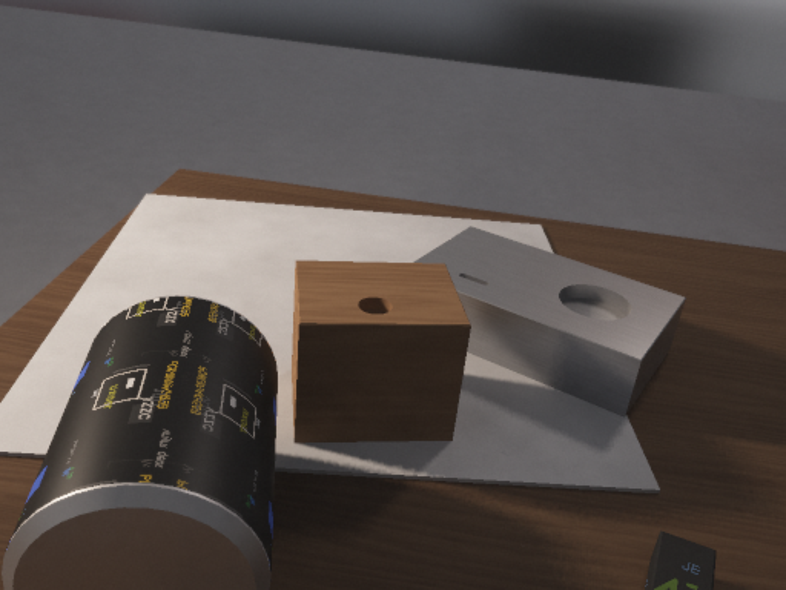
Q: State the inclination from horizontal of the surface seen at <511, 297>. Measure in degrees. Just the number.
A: 0
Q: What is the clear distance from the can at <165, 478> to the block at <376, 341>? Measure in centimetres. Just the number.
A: 0.8
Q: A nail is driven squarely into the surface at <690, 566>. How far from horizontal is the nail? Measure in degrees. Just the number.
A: 90
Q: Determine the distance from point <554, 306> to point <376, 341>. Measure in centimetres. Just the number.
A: 12.1
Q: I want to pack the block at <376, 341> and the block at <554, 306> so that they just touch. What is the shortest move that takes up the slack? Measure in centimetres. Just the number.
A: 2.7
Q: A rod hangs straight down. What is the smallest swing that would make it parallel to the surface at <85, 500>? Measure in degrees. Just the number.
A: 43
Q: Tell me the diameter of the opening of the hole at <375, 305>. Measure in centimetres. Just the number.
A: 1.4
